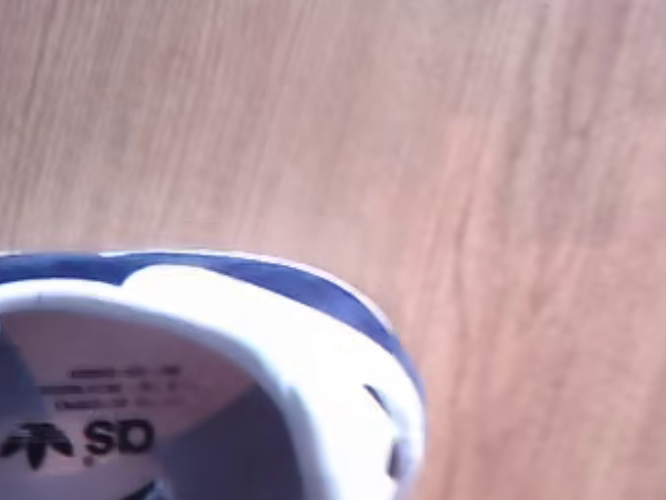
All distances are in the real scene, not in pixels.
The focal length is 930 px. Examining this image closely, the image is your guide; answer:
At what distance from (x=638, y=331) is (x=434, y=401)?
5.8 centimetres

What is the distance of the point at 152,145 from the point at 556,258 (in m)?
0.111

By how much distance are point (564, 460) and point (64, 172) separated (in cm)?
15.3

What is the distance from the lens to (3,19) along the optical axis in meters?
0.254

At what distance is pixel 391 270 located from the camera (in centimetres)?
24.6

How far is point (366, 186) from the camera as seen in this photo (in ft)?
0.811

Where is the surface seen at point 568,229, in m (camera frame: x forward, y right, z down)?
(0.245, 0.063, -0.006)

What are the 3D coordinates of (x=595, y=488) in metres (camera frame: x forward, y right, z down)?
(0.243, 0.071, 0.064)

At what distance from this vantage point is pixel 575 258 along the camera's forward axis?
0.244 metres

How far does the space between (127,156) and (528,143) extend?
105 millimetres

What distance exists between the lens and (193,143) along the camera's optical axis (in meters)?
0.250

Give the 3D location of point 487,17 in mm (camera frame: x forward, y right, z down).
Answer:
(248, 41, -61)

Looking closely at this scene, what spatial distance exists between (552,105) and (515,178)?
2.2 cm

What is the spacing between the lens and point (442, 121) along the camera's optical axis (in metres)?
0.247

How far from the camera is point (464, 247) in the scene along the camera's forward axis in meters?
0.246

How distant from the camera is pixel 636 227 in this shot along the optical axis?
0.244 meters

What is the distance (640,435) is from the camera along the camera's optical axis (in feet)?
0.796
